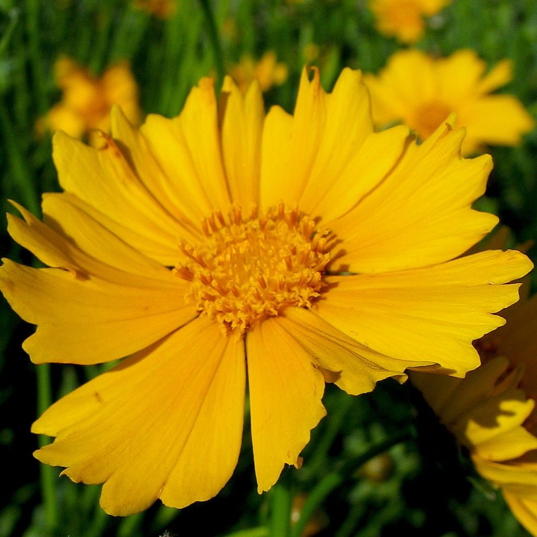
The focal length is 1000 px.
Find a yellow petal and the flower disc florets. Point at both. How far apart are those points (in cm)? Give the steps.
Yellow petal: at (426, 307), depth ~ 10.1 cm
Flower disc florets: at (254, 265), depth ~ 11.3 cm
Difference in the image plane ~ 1.8 cm
Depth difference = 11.3 - 10.1 = 1.2 cm
Total distance = sqrt(difference in the image plane**2 + depth difference**2) = sqrt(1.8**2 + 1.2**2) = 2.2 cm
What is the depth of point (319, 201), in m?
0.119
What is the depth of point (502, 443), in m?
0.104
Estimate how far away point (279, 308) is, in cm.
10.8
